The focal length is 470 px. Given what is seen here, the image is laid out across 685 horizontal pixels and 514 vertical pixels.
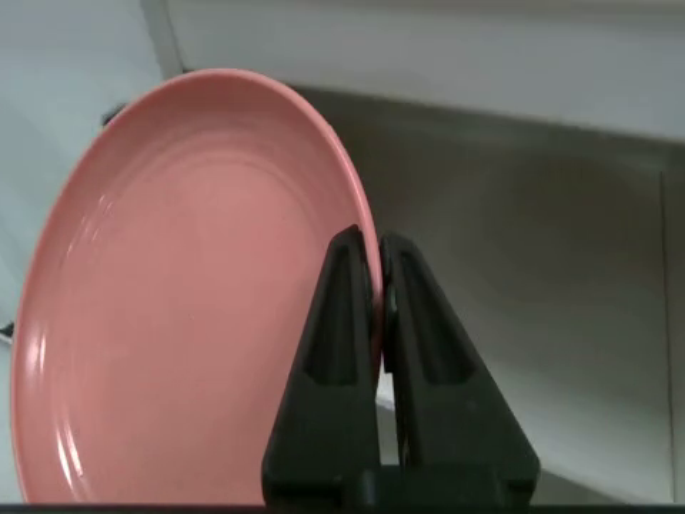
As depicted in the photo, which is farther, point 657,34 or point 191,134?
point 191,134

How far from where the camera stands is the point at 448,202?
2.057 feet

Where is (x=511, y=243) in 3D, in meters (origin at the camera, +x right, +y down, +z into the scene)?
(0.202, -0.016, 0.563)

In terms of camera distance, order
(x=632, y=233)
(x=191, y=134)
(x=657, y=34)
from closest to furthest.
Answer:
1. (x=657, y=34)
2. (x=191, y=134)
3. (x=632, y=233)

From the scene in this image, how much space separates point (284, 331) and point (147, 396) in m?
0.07

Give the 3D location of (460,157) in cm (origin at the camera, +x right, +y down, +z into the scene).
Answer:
(17.3, -14.8, 69.4)

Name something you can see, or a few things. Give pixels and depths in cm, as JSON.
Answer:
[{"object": "plate", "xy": [184, 286], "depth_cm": 17.0}]

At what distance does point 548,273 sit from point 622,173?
0.23 meters

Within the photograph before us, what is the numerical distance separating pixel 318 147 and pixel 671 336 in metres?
0.46

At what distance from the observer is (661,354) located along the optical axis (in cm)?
44.1

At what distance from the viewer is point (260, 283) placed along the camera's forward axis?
0.505 ft

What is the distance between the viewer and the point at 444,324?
0.09m

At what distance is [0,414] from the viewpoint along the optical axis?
904 mm

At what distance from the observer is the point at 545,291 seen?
505 millimetres

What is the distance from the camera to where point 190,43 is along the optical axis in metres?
0.22

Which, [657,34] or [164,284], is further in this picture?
[164,284]

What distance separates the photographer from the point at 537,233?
0.57 meters

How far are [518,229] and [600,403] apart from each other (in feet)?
0.78
